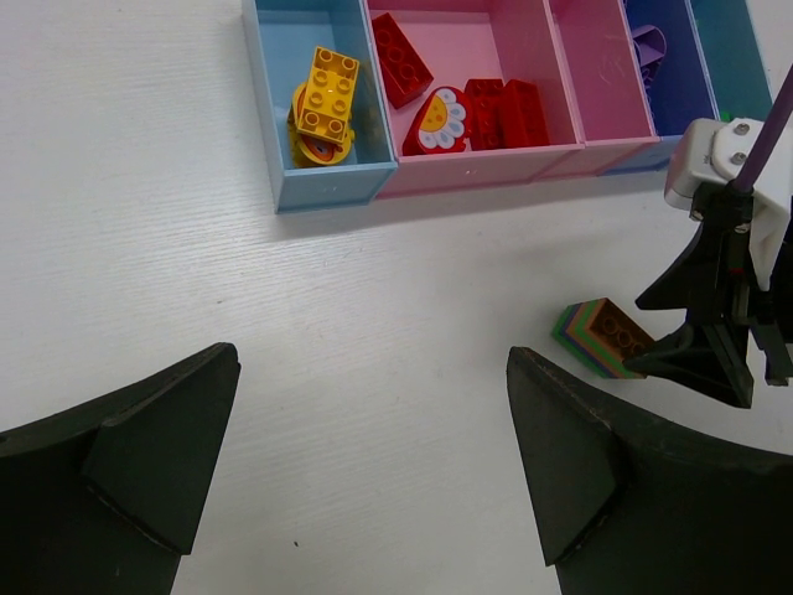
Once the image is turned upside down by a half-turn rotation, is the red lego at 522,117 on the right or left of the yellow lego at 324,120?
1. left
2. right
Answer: 1
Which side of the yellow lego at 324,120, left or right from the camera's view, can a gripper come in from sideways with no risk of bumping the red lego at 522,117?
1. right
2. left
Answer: 2
